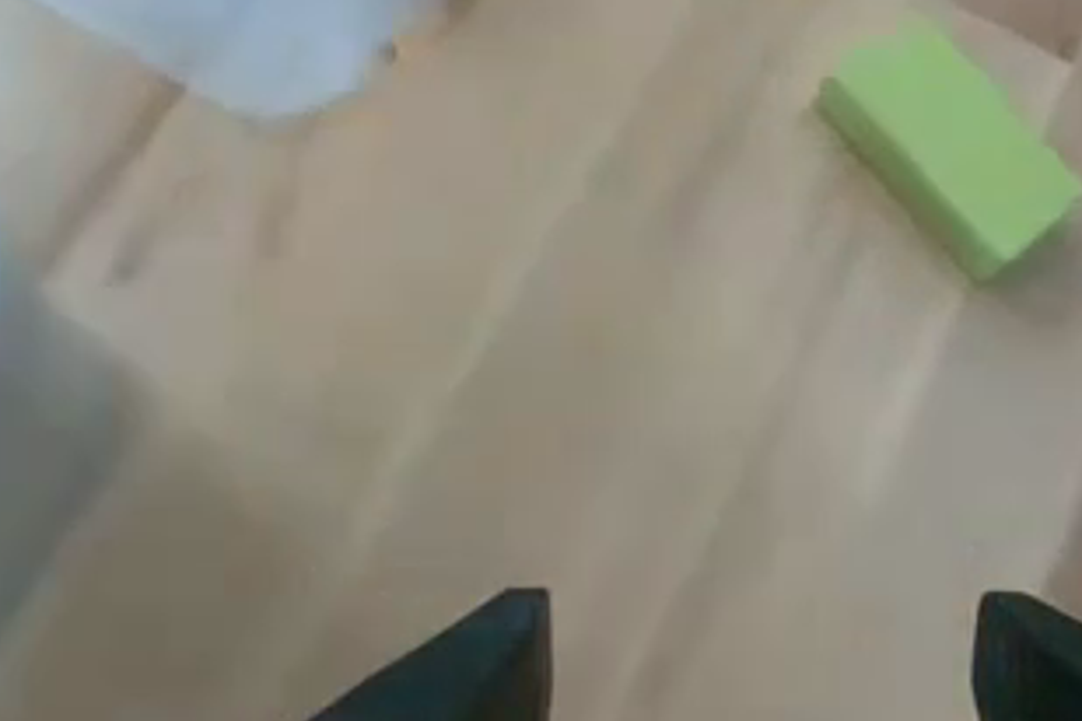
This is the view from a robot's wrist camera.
Is the yellow-green block @ (919, 106) more than 8.2 cm wide from edge to edge?
1) No
2) Yes
1) No
which way must the yellow-green block @ (919, 106) travel sideways to end up centred in the photo?
1) left
2) right
1) left
